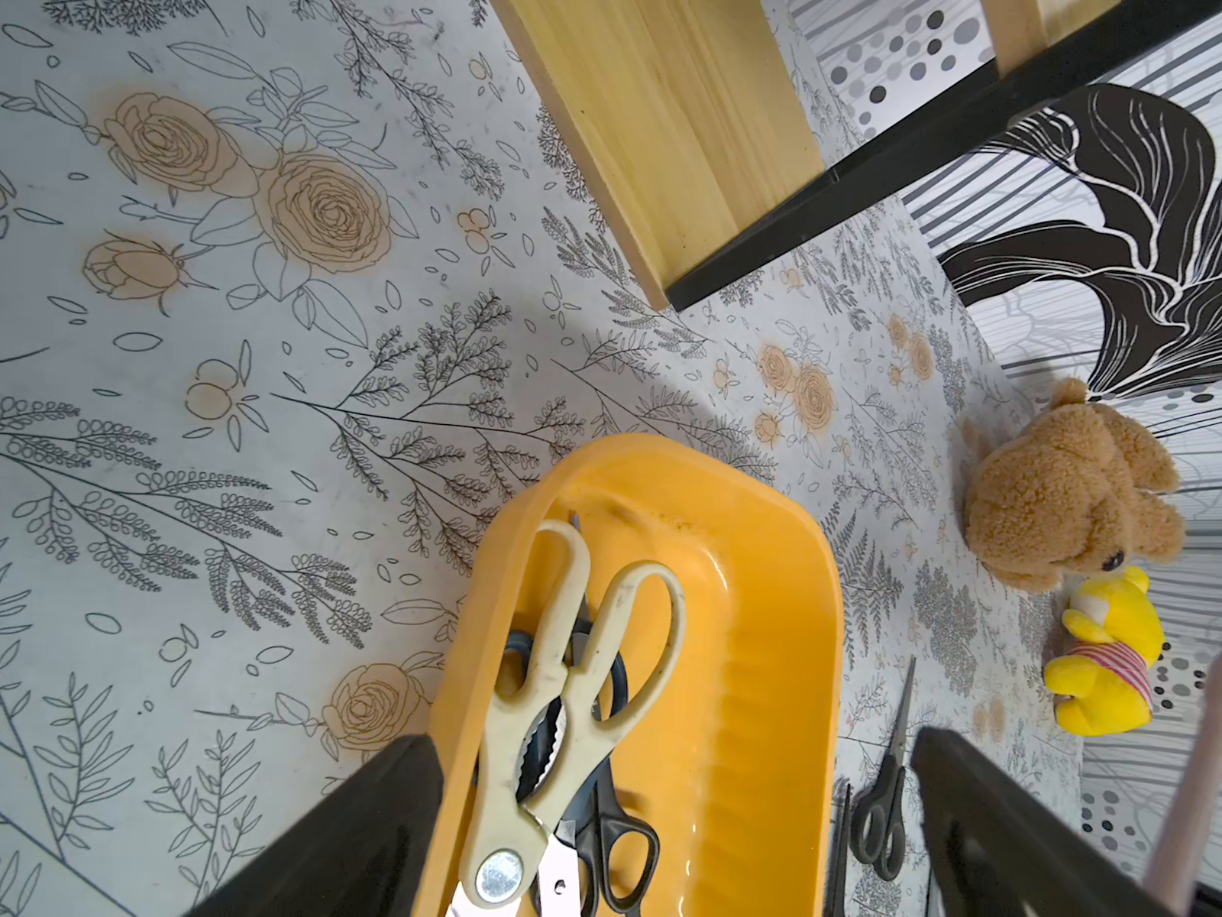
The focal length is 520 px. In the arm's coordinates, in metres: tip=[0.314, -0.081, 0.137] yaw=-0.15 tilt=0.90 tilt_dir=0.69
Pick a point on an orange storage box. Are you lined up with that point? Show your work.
Orange storage box: pixel (725, 762)
Where the gripper would land, going straight down: (445, 652)
Gap right in the picture ≈ 0.132 m
Gap up in the picture ≈ -0.062 m
Picture right, in the arm's axes = (cos(yaw), sin(yaw)) = (cos(-0.15), sin(-0.15)) = (0.989, -0.149)
Picture up, in the arm's axes = (-sin(yaw), cos(yaw)) = (0.149, 0.989)
Move = gap right × picture right + gap up × picture up = 0.132 × (0.989, -0.149) + (-0.062) × (0.149, 0.989) = (0.121, -0.081) m
Target = tip + move = (0.314, -0.081) + (0.121, -0.081) = (0.435, -0.162) m
Length of the move = √(0.121² + (-0.081)²) = 0.146 m
Lined up (within 0.02 m)? 0.146 ≥ 0.02, so no
